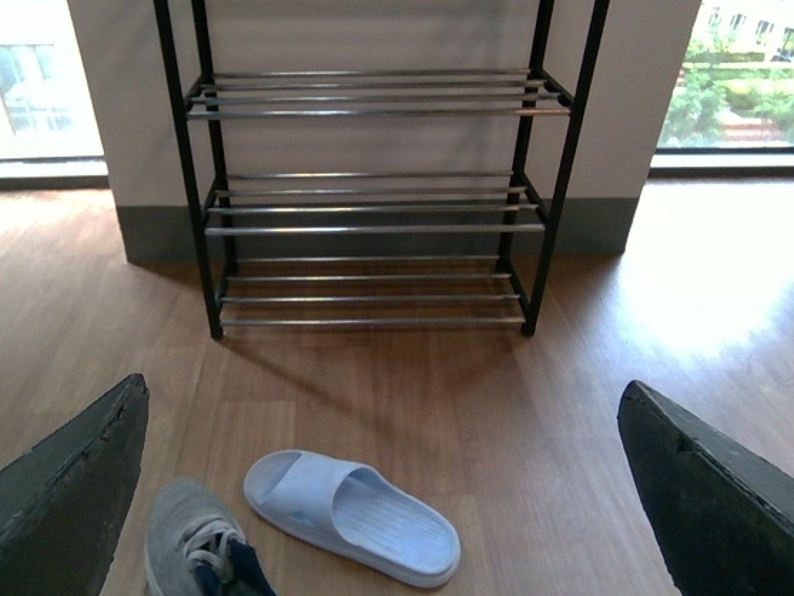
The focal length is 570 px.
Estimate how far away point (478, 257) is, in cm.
109.2
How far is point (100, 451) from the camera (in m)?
0.081
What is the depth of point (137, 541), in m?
0.607
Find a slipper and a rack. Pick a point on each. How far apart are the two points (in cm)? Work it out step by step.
Slipper: at (335, 504), depth ~ 60.8 cm
Rack: at (462, 285), depth ~ 100.7 cm
Offset across the image ~ 31.4 cm
Depth offset = 100.7 - 60.8 = 39.9 cm
Straight-line distance = sqrt(offset across the image**2 + depth offset**2) = sqrt(31.4**2 + 39.9**2) = 50.8 cm
